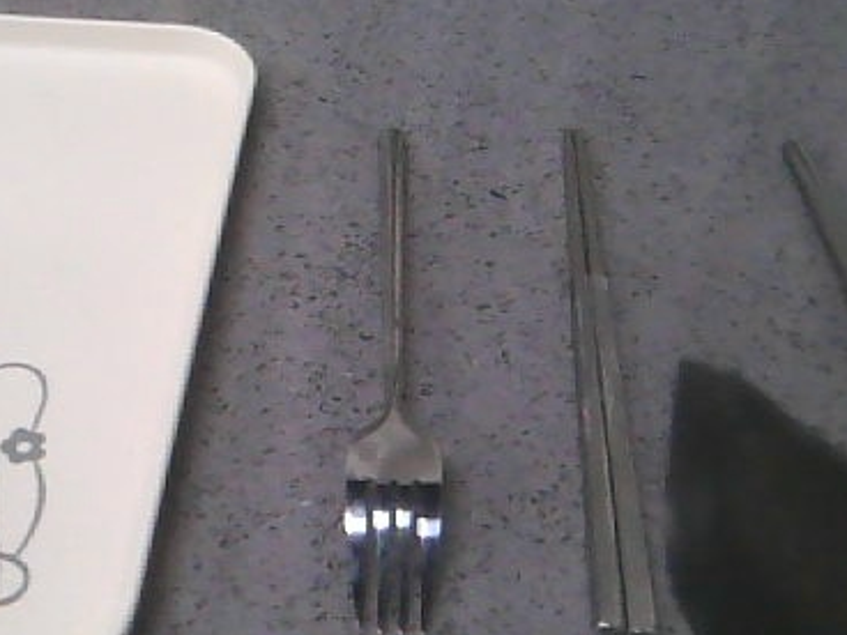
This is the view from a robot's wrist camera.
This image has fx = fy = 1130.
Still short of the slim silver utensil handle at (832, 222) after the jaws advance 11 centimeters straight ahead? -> yep
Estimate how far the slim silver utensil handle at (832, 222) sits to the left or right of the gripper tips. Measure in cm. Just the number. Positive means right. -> 16.0
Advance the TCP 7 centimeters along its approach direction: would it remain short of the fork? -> yep
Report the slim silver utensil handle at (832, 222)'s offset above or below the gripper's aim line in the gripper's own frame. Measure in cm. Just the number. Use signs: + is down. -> 7.2
